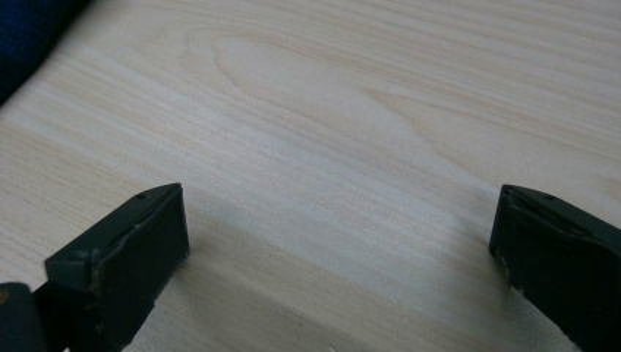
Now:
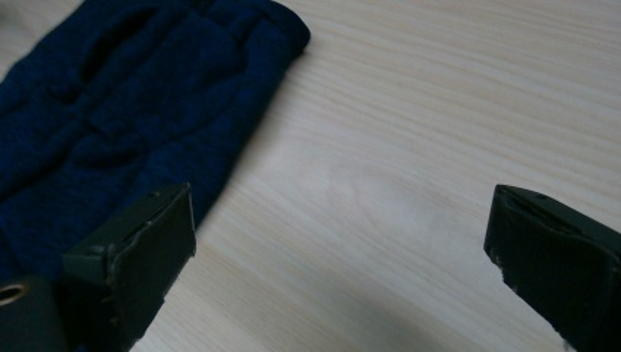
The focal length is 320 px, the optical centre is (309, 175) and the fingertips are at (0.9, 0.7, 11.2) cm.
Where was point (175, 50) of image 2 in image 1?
out of view
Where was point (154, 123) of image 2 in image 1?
out of view
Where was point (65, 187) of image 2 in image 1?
out of view
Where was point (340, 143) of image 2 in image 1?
[200, 7]
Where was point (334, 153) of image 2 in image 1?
[192, 18]
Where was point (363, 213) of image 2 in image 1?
[222, 72]
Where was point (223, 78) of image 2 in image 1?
out of view
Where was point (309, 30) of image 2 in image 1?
out of view
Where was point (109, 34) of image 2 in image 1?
out of view
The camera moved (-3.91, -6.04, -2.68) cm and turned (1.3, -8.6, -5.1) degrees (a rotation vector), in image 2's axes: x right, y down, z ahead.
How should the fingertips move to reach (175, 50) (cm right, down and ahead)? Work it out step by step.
In image 1: out of view, so can't triangulate
Depth by eye ≈ 22.3 cm
Right of the camera ≈ -9.5 cm
Down from the camera ≈ -8.8 cm
Offset = (right, down, depth) - fingertips = (-9.5, -8.8, 22.3) - (0.9, 0.7, 11.2) = (-10.4, -9.5, 11.1) cm
Between the fingers? no
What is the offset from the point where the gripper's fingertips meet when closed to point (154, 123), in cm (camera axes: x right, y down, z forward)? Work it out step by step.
In image 1: out of view, so can't triangulate
Depth by eye ≈ 20.0 cm
Right of the camera = (x - centre x) × depth / focal length = (154 - 309) × 20.0 / 320 = -9.7 cm
Down from the camera = (y - centre y) × depth / focal length = (123 - 175) × 20.0 / 320 = -3.2 cm
Offset = (right, down, depth) - fingertips = (-9.7, -3.2, 20.0) - (0.9, 0.7, 11.2) = (-10.6, -3.9, 8.8) cm
Between the fingers? no
